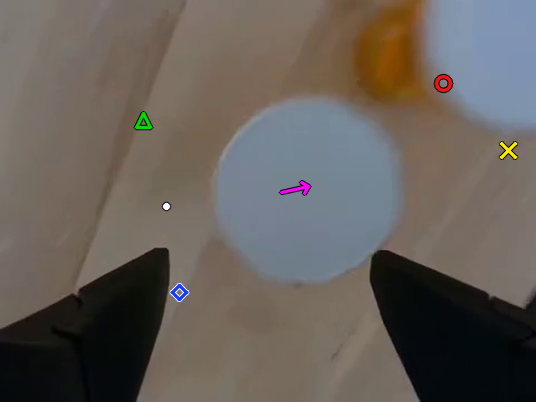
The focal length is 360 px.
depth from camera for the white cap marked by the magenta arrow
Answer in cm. Around 9.2 cm.
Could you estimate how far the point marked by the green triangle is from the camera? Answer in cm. Somewhere near 14.5 cm.
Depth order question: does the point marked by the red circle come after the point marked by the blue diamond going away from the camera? Nope
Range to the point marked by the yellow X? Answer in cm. Looks like 16.8 cm.
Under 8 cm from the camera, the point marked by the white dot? Nope
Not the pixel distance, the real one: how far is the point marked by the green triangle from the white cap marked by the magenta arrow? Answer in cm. About 8.6 cm.
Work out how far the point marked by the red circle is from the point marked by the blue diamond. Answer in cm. approx 13.5 cm
